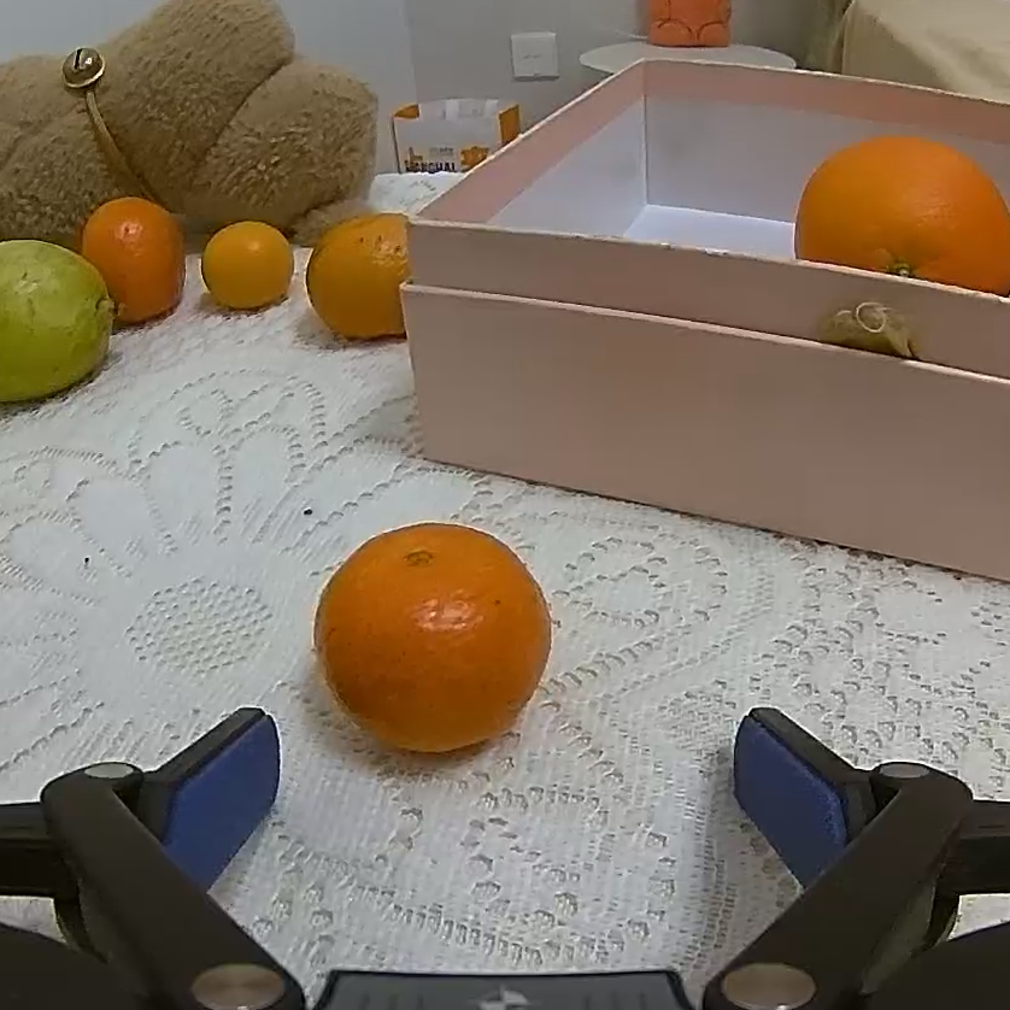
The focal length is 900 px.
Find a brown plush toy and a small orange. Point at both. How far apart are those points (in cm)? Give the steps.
Brown plush toy: at (201, 115), depth ≈ 32.5 cm
Small orange: at (429, 632), depth ≈ 14.4 cm
Offset across the image ≈ 21.3 cm
Depth offset = 32.5 − 14.4 = 18.1 cm
Distance = √(offset across the image² + depth offset²) = √(21.3² + 18.1²) = 28.0 cm
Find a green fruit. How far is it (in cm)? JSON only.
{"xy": [21, 321], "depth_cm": 26.1}
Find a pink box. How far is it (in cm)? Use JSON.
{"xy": [616, 316], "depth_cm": 18.8}
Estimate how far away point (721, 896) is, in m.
0.138
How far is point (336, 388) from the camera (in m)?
0.273
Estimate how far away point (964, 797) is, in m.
0.084
